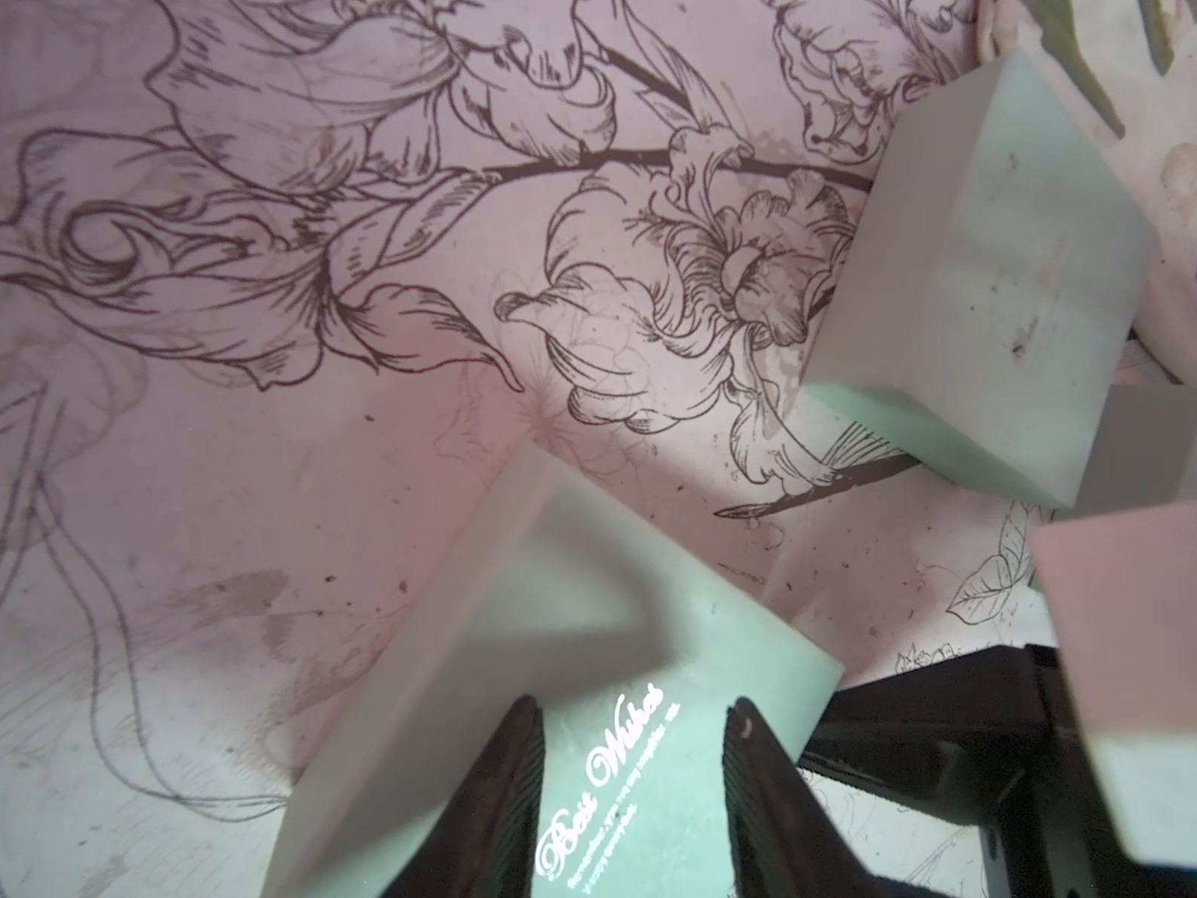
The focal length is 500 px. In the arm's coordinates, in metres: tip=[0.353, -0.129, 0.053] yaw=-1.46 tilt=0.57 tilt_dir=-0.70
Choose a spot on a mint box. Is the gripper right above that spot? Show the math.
Mint box: pixel (568, 609)
Where the gripper would land: (619, 701)
Gap right in the image ≈ -0.010 m
Gap up in the image ≈ 0.020 m
Image right, in the arm's axes = (cos(yaw), sin(yaw)) = (cos(-1.46), sin(-1.46)) = (0.111, -0.994)
Image up, in the arm's axes = (-sin(yaw), cos(yaw)) = (0.994, 0.111)
Move = gap right * image right + gap up * image up = -0.010 * (0.111, -0.994) + 0.020 * (0.994, 0.111) = (0.019, 0.012) m
Goal = tip + move = (0.353, -0.129) + (0.019, 0.012) = (0.372, -0.117) m
Distance to move = sqrt(0.019^2 + 0.012^2) = 0.022 m
Lined up (within 0.02 m)? 0.022 >= 0.02, so no
